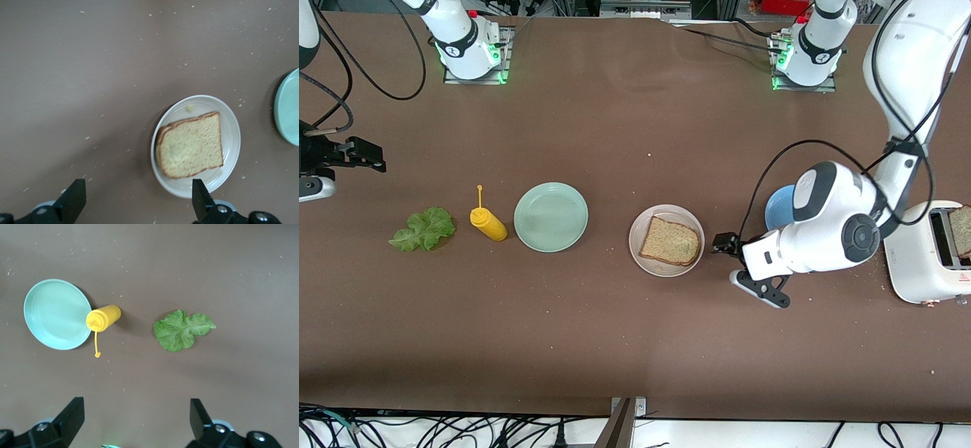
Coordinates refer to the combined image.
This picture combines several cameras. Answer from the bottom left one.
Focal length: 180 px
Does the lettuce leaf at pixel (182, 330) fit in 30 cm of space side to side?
Yes
